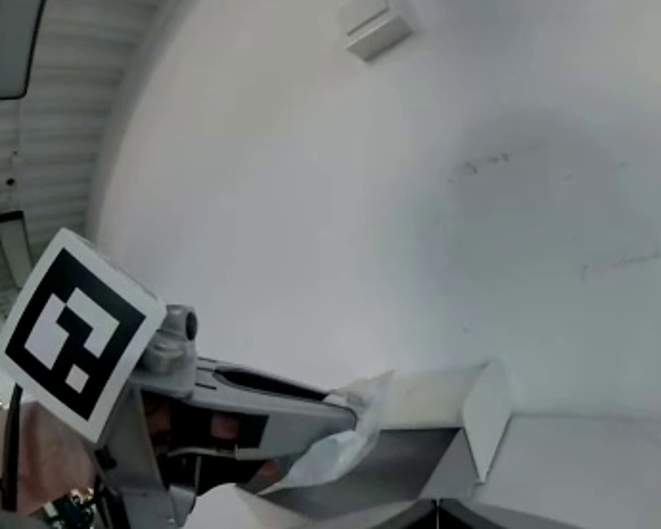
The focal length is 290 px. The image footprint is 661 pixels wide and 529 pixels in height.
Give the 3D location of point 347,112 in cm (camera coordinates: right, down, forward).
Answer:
(1.5, -22.9, 44.6)

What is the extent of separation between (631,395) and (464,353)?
0.721ft

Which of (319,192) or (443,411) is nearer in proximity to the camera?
(443,411)

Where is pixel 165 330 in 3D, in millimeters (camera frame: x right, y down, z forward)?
(-102, 34, 176)

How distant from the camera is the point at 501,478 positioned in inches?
7.40

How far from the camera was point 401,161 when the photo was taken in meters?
0.39

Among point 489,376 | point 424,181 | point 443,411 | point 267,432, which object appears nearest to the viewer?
point 267,432

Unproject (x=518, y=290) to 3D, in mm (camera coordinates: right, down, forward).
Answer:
(211, 20, 286)

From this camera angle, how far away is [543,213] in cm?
26.6

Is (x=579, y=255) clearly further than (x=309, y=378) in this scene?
No

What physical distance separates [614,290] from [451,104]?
293 mm

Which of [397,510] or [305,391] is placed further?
[305,391]

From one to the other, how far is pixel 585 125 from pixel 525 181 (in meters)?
0.09

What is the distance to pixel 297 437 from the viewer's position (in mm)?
149

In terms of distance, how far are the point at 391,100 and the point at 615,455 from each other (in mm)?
501

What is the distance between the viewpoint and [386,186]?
405mm

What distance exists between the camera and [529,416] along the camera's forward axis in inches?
10.32

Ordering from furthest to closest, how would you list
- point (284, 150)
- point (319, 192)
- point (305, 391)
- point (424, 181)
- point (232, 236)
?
point (232, 236) → point (284, 150) → point (319, 192) → point (424, 181) → point (305, 391)

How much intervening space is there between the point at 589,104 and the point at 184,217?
0.91 meters

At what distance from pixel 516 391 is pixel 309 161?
0.47 m

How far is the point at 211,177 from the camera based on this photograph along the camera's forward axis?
0.74 metres

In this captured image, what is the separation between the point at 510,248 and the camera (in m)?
0.29

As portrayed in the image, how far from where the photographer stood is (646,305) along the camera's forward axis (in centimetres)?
18.4
